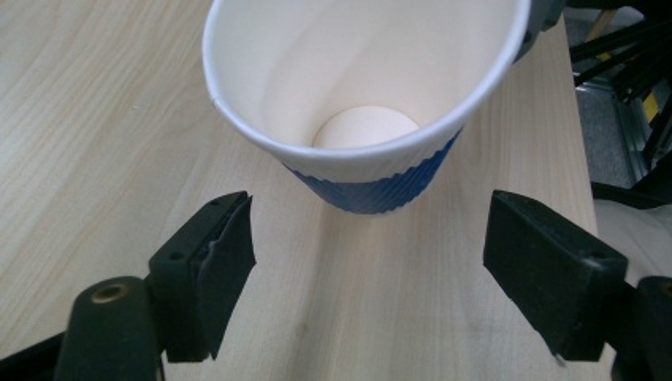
Tell me the distance between the camera and the point at [294, 283].
[A] 8.6 cm
[B] 16.7 cm
[C] 63.5 cm
[D] 32.6 cm
Answer:
B
Tell me the distance between the camera and the point at [238, 262].
[A] 4.9 cm
[B] 8.8 cm
[C] 1.5 cm
[D] 2.7 cm
Answer:
B
Tell me the distance between the camera and the point at [306, 310].
[A] 11.4 cm
[B] 16.2 cm
Answer:
B
Tell me the distance between the camera and the point at [493, 173].
[A] 10.9 cm
[B] 20.7 cm
Answer:
B
Tell me the distance between the camera and the point at [286, 304].
[A] 4.3 cm
[B] 16.3 cm
[C] 6.7 cm
[D] 10.5 cm
Answer:
B
Tell me the distance between the camera and the point at [186, 348].
[A] 6.9 cm
[B] 4.3 cm
Answer:
A
Tell me the distance between the camera and the point at [168, 330].
[A] 1.4 cm
[B] 14.9 cm
[C] 3.1 cm
[D] 6.8 cm
Answer:
D
